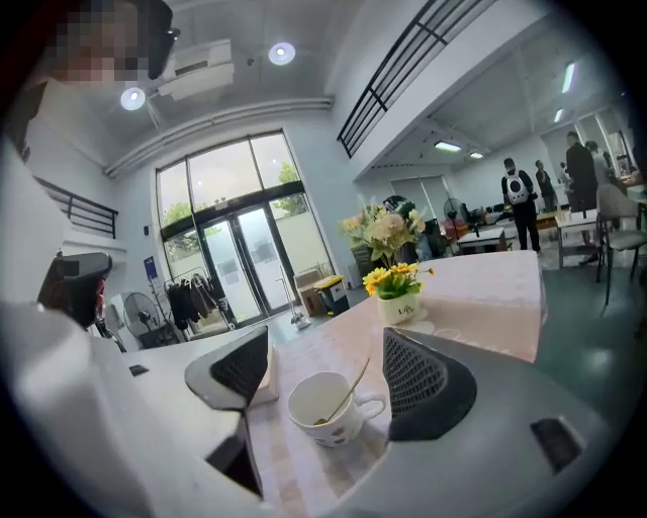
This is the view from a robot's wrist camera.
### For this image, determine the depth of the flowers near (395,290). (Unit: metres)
0.4

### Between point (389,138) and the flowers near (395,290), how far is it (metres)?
2.8

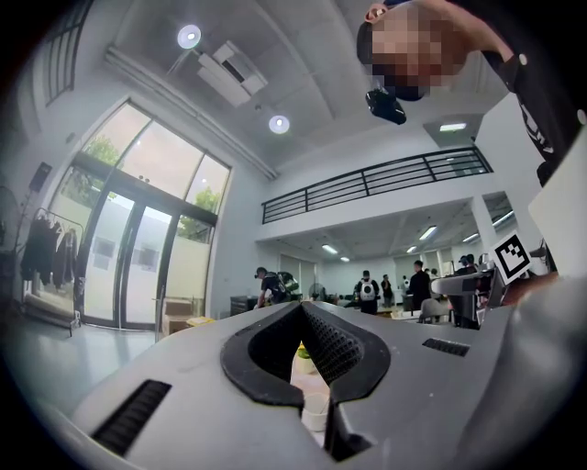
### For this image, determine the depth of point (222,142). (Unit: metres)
3.2

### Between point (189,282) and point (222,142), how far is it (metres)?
3.6

